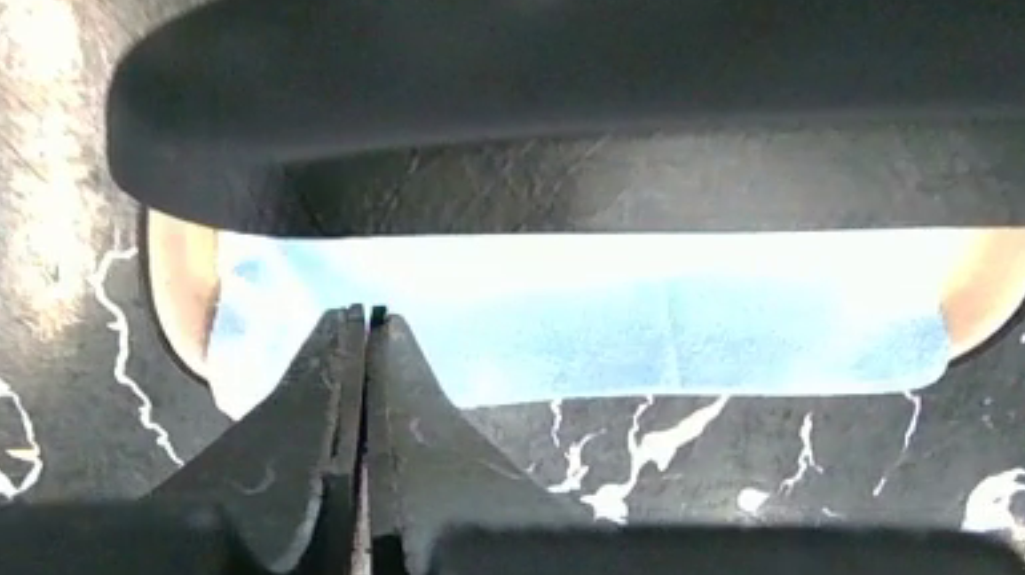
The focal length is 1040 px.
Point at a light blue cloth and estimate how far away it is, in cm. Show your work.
Position in the image: (765, 312)
Opposite edges: (213, 324), (940, 319)
Apparent size = √((940 - 213)² + (324 - 319)²) = 727 px
Physical size ≈ 12.7 cm
Depth = focal length × physical size / apparent size = 1040 × 12.7 / 727 = 18.2 cm
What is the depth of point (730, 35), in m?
0.13
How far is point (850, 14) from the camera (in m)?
0.13
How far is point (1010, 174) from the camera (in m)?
0.12
